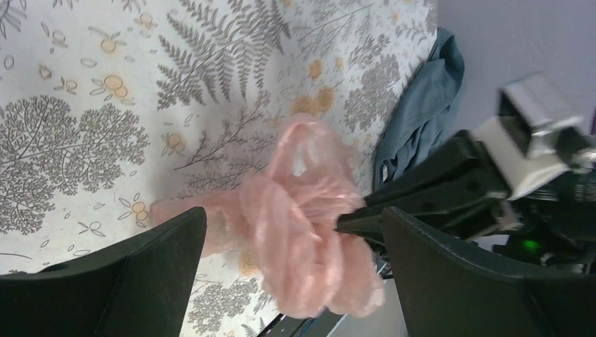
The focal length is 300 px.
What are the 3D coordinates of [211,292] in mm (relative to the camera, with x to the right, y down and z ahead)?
(-90, 124, 308)

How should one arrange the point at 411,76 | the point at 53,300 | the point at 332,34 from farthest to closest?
the point at 411,76, the point at 332,34, the point at 53,300

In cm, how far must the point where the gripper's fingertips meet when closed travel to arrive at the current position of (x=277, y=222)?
5.3

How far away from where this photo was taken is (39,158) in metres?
0.19

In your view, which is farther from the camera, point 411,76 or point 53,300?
point 411,76

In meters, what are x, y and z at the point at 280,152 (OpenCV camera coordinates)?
(-0.014, -0.014, 0.217)

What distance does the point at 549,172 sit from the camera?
0.19 meters

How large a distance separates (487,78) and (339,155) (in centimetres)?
53.0

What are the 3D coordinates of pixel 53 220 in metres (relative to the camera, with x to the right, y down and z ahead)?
(-0.165, 0.033, 0.200)

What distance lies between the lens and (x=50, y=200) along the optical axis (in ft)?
0.65

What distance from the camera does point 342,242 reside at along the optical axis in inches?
9.73

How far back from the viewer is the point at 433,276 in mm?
94

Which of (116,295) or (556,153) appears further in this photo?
(556,153)

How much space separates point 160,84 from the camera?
230 millimetres

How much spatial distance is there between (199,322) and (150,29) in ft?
0.89

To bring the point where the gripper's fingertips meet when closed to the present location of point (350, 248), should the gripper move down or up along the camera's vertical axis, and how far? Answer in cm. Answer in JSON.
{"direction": "down", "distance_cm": 4.4}

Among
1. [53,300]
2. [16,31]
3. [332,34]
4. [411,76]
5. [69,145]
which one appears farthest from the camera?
[411,76]

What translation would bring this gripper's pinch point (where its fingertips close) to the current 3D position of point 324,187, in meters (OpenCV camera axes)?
(0.020, -0.007, 0.072)

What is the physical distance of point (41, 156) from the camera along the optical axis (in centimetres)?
18.9

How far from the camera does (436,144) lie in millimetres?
594

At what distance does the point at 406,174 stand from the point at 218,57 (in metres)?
0.18

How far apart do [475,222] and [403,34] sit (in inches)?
13.79

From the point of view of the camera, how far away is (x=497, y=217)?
204 mm

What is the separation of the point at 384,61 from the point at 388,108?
0.07m

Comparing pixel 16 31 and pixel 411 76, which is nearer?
pixel 16 31

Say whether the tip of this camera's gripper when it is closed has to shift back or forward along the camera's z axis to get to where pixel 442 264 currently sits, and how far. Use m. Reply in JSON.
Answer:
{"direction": "back", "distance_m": 0.061}
